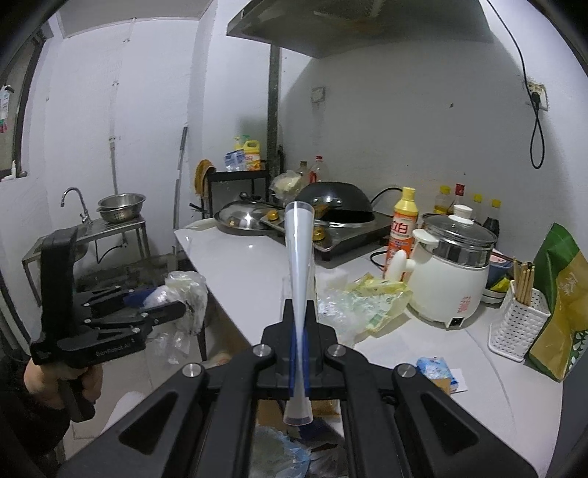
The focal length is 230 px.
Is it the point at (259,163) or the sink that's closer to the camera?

the sink

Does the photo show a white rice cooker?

yes

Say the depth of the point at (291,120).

roughly 116.9 cm

